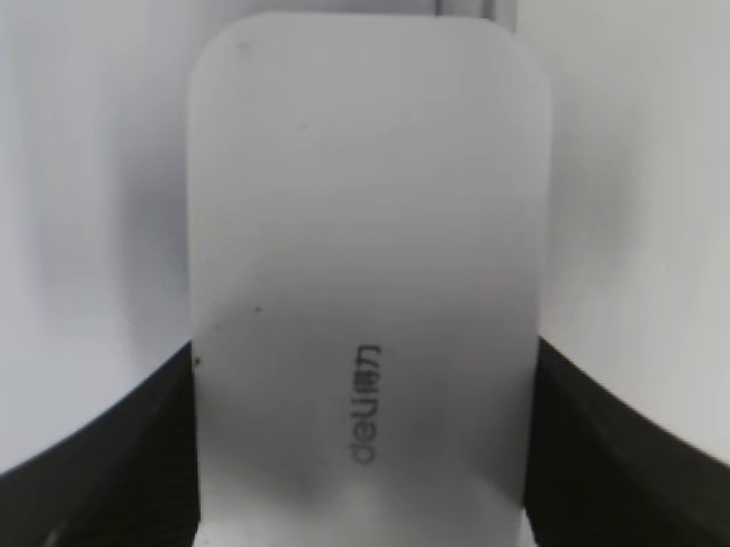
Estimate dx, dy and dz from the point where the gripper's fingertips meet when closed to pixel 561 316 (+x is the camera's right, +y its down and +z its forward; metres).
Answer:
(0.058, -0.007, 0.042)

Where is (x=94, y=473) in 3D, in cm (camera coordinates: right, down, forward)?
(-3.4, 2.7, 7.0)

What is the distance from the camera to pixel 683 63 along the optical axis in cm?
15.2

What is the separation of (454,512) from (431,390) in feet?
0.077

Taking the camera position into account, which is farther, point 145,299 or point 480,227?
point 145,299

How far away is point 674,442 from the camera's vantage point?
79 millimetres

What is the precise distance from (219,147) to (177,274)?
0.214 ft

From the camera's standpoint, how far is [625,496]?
0.230ft

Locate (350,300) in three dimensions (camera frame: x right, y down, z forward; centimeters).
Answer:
(-0.3, 0.8, 9.7)

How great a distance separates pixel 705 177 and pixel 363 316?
0.118m

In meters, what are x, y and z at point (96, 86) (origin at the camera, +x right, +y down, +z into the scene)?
(-0.067, -0.041, 0.140)

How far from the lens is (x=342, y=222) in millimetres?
95

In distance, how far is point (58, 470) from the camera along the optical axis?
0.071m

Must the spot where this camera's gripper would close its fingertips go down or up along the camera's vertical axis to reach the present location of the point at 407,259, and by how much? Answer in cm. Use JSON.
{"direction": "up", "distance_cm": 2.4}

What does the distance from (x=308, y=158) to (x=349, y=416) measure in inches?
1.81

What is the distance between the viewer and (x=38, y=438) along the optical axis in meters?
0.155

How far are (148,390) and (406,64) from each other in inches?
2.69

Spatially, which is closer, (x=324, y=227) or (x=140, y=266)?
(x=324, y=227)

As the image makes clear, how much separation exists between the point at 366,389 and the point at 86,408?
0.317 feet

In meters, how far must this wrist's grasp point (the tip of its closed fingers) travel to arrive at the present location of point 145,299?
0.066

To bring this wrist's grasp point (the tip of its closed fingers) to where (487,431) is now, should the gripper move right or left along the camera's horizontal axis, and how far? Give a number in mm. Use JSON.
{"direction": "right", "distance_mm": 23}

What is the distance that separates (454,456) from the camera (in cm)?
10.2

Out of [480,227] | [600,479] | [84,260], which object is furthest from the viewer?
[84,260]

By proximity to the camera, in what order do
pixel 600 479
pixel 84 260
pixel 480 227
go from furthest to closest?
pixel 84 260
pixel 480 227
pixel 600 479

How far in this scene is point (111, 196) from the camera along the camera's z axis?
0.145m

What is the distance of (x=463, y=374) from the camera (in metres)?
0.100
